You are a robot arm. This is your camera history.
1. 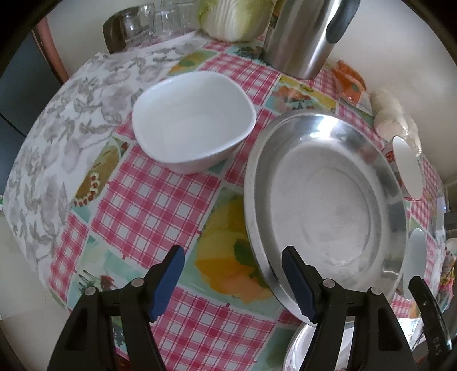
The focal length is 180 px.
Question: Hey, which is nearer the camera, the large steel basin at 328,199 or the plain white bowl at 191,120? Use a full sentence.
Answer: The nearer to the camera, of the large steel basin at 328,199 and the plain white bowl at 191,120, is the large steel basin.

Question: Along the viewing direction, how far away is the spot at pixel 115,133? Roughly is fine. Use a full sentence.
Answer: The spot at pixel 115,133 sits 19 centimeters from the camera.

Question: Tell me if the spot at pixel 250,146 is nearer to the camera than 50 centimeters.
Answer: yes

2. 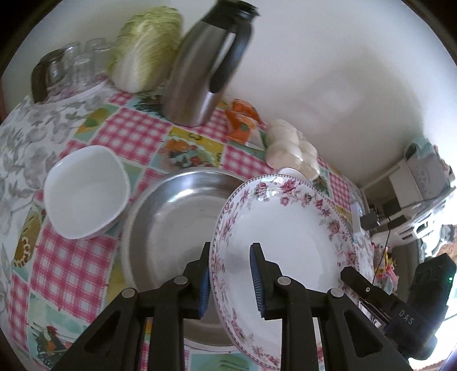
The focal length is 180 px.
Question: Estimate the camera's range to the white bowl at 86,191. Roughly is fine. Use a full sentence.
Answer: The photo places the white bowl at 86,191 at a depth of 19 centimeters.

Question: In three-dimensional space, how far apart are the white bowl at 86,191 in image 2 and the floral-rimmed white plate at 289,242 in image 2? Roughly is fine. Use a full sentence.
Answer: The actual distance between the white bowl at 86,191 in image 2 and the floral-rimmed white plate at 289,242 in image 2 is close to 27 centimeters.

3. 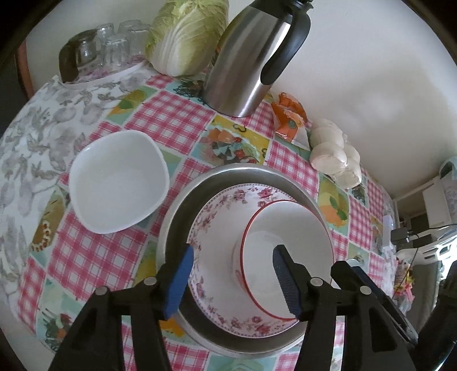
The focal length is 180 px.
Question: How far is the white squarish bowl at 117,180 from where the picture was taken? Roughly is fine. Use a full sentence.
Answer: In camera coordinates, the white squarish bowl at 117,180 has a depth of 20 centimeters.

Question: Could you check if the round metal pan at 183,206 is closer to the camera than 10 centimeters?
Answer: no

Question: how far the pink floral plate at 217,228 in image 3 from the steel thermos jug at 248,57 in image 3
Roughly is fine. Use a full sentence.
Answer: Taking depth into account, the pink floral plate at 217,228 in image 3 and the steel thermos jug at 248,57 in image 3 are 25 centimeters apart.

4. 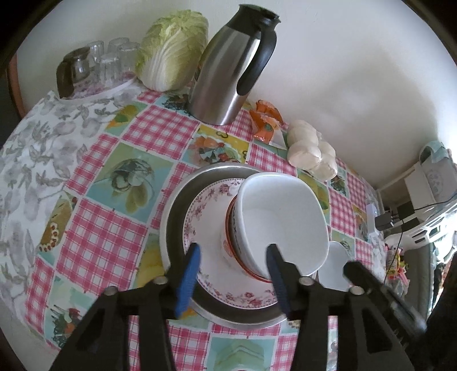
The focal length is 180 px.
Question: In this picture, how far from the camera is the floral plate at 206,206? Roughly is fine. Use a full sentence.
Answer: Looking through the camera, the floral plate at 206,206 is about 23 centimeters away.

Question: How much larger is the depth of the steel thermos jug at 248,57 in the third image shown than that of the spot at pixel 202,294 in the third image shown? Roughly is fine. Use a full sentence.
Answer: Along the viewing axis, the steel thermos jug at 248,57 in the third image shown lies beyond the spot at pixel 202,294 in the third image shown by 5 centimeters.

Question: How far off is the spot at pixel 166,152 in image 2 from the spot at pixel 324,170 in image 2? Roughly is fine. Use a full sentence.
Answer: Going straight from the spot at pixel 324,170 in image 2 to the spot at pixel 166,152 in image 2 covers 49 centimeters.

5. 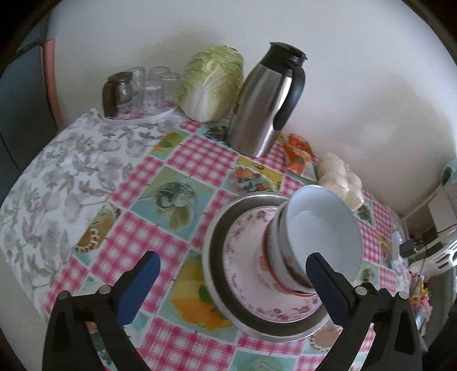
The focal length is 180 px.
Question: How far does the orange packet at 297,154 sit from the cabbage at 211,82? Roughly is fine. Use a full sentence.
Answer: The vector from the cabbage at 211,82 to the orange packet at 297,154 has a length of 26 centimeters.

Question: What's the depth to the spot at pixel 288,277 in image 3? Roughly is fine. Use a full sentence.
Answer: The spot at pixel 288,277 in image 3 appears at a camera distance of 9 centimeters.

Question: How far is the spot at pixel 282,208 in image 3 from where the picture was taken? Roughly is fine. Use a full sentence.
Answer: The distance between the lens and the spot at pixel 282,208 in image 3 is 17 centimeters.

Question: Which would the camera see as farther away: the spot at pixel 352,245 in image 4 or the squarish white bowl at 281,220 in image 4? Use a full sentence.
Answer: Between the spot at pixel 352,245 in image 4 and the squarish white bowl at 281,220 in image 4, the object deeper in the scene is the spot at pixel 352,245 in image 4.

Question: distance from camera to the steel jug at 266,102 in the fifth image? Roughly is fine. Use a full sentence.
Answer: Looking through the camera, the steel jug at 266,102 in the fifth image is about 31 centimeters away.

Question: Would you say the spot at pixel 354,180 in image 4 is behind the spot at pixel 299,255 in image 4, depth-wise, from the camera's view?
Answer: yes

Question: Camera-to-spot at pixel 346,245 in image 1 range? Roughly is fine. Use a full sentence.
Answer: The spot at pixel 346,245 in image 1 appears at a camera distance of 16 centimeters.

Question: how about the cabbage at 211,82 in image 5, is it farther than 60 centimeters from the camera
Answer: no

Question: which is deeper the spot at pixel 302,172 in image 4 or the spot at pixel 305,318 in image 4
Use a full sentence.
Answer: Between the spot at pixel 302,172 in image 4 and the spot at pixel 305,318 in image 4, the more distant from the lens is the spot at pixel 302,172 in image 4.

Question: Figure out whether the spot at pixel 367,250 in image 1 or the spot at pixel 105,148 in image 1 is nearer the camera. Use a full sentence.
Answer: Out of the spot at pixel 105,148 in image 1 and the spot at pixel 367,250 in image 1, closest to the camera is the spot at pixel 367,250 in image 1.

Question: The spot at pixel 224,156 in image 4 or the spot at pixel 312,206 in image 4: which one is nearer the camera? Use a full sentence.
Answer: Looking at the spot at pixel 224,156 in image 4 and the spot at pixel 312,206 in image 4, the camera sits closer to the spot at pixel 312,206 in image 4.

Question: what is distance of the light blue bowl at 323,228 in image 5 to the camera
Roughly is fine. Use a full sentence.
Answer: From where the picture was taken, the light blue bowl at 323,228 in image 5 is about 18 centimeters away.

